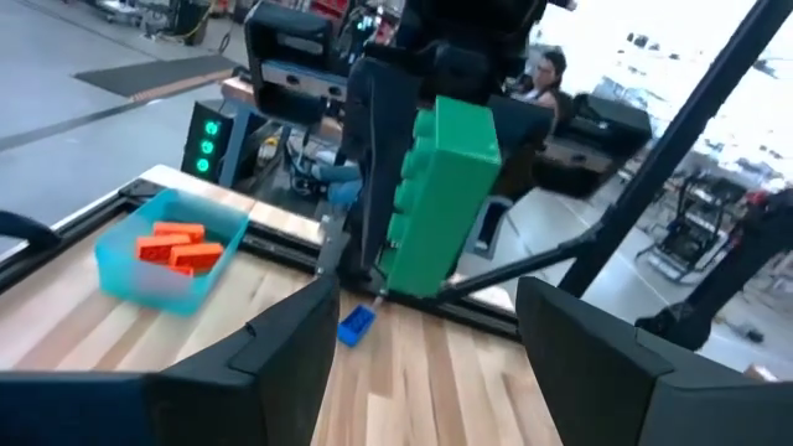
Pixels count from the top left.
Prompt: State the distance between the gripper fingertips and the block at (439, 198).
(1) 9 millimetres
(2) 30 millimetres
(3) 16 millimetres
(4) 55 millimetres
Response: 2

